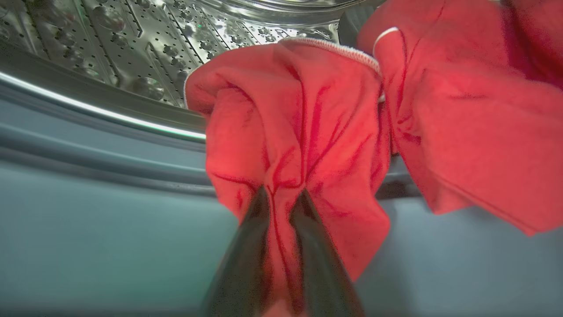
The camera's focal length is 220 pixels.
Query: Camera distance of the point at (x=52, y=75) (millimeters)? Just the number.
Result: 112
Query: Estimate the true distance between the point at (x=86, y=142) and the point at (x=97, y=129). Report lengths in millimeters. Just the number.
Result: 9
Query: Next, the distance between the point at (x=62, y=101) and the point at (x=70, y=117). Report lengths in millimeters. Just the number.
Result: 11
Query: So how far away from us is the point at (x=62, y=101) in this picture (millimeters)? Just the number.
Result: 107
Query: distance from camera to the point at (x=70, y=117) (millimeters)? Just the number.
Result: 106
